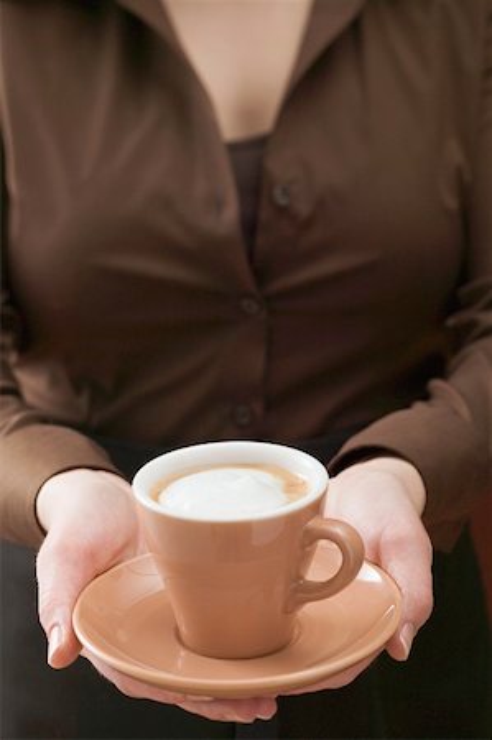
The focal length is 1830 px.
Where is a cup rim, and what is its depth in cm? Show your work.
Location: (231, 451)
Edges: (134, 477), (326, 471)
Apparent size = √((326 − 134)² + (477 − 471)²) = 192 px
True size ≈ 8.9 cm
Depth = focal length × true size ÷ apparent size = 1830 × 8.9 ÷ 192 = 84.8 cm
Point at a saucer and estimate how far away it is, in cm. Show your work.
Location: (170, 665)
Edges: (78, 635), (397, 625)
Apparent size = √((397 − 78)² + (635 − 625)²) = 319 px
True size ≈ 14.5 cm
Depth = focal length × true size ÷ apparent size = 1830 × 14.5 ÷ 319 = 83.2 cm
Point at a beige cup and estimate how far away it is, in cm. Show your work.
Location: (242, 553)
Edges: (196, 446), (282, 647)
Apparent size = √((282 − 196)² + (647 − 446)²) = 219 px
True size ≈ 9.7 cm
Depth = focal length × true size ÷ apparent size = 1830 × 9.7 ÷ 219 = 81.1 cm
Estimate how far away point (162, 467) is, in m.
0.84
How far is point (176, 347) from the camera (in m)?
1.06
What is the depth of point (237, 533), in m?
0.79
